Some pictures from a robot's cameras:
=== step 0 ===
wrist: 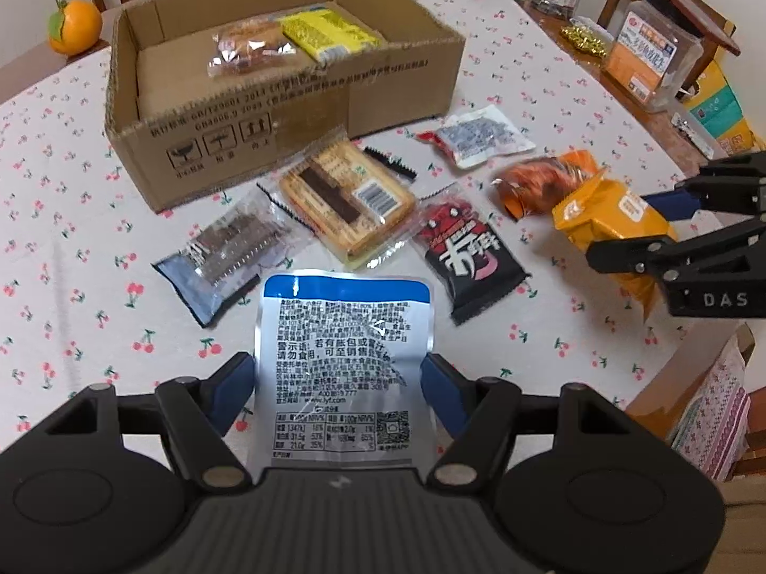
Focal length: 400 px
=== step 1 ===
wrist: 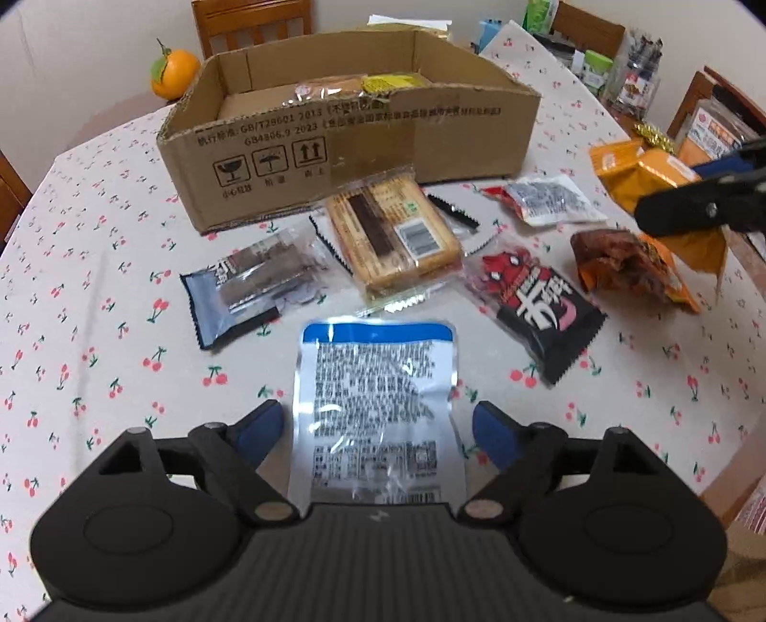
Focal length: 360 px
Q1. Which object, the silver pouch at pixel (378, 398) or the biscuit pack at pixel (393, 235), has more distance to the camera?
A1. The biscuit pack

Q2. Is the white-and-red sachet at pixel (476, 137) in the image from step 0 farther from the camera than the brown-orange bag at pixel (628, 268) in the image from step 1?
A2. Yes

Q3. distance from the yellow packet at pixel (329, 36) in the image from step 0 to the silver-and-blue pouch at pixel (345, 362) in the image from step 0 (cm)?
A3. Approx. 29.9cm

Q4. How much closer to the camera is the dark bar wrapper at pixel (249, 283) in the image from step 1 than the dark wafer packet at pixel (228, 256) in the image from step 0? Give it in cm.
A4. 4.7cm

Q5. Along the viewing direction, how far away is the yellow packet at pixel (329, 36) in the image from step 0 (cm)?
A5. Approx. 31.6cm

